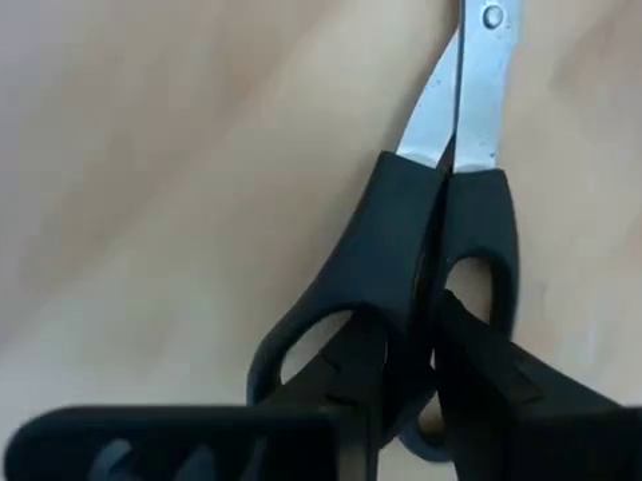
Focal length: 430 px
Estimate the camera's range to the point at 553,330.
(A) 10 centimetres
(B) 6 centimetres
(A)
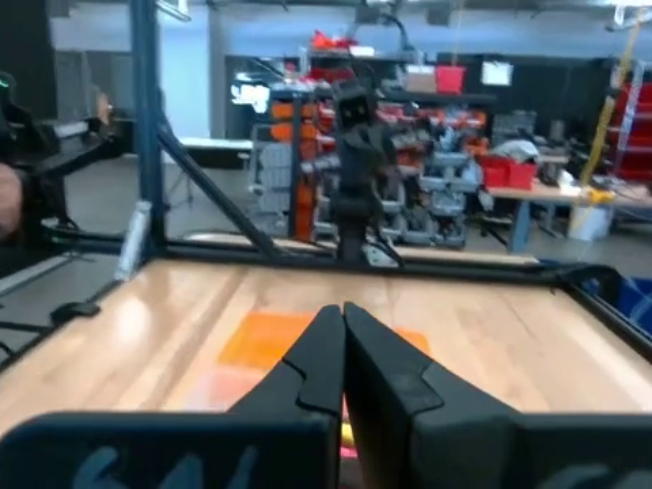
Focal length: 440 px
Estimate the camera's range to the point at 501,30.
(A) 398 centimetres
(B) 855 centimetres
(A)
